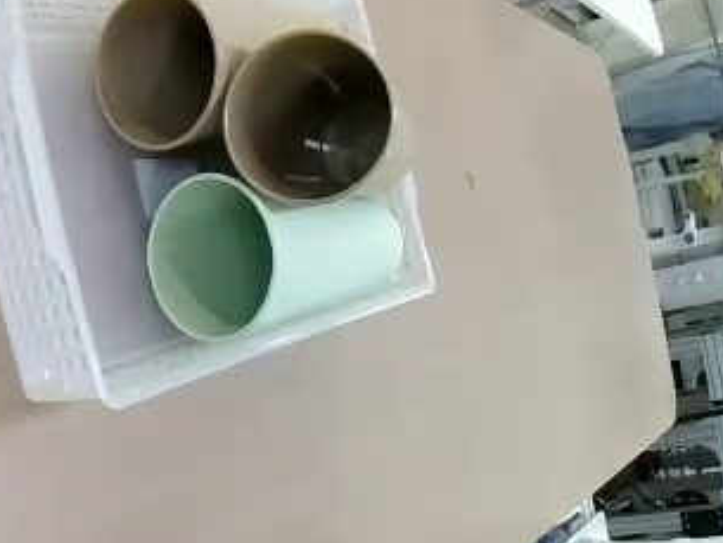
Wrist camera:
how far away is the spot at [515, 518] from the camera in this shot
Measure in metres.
about 0.72 meters
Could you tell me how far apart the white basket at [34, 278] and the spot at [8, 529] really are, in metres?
about 0.11 meters
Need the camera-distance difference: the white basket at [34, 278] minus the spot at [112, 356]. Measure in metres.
about -0.06 meters
